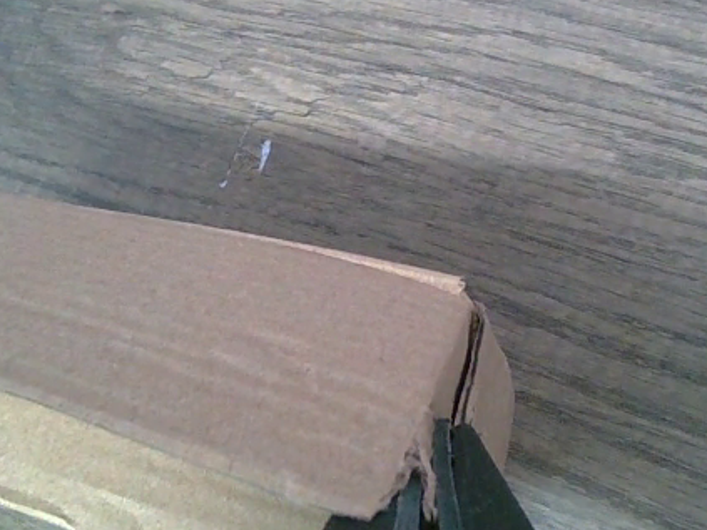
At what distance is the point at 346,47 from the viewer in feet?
0.75

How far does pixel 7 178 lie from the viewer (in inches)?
10.32

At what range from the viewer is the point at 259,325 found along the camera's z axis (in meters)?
0.10

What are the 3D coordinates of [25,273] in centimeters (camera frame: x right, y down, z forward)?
(-5.2, 0.1, 10.9)

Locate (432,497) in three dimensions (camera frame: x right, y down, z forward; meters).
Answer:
(0.009, 0.027, 0.076)

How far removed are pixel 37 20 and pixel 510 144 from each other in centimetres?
20.7

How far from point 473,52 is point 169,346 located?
0.16m

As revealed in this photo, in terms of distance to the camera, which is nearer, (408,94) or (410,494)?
(410,494)

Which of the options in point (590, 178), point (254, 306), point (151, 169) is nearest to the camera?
point (254, 306)

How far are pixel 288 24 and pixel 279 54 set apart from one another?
1.2 cm

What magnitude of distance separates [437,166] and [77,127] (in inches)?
5.64

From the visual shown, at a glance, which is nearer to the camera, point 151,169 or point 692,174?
point 692,174

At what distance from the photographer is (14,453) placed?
0.370 ft

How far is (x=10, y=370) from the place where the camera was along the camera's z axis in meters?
0.09

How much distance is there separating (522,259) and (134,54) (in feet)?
0.56

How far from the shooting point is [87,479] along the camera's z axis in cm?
10.8

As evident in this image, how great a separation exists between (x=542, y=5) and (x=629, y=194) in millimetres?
72

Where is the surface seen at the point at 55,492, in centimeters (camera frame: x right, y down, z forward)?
(-4.8, 3.6, 11.1)

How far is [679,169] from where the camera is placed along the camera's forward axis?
183 mm

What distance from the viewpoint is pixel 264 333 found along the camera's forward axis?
0.09m

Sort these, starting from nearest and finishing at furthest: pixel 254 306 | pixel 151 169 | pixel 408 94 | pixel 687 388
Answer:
pixel 254 306 → pixel 687 388 → pixel 408 94 → pixel 151 169

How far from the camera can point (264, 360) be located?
89mm
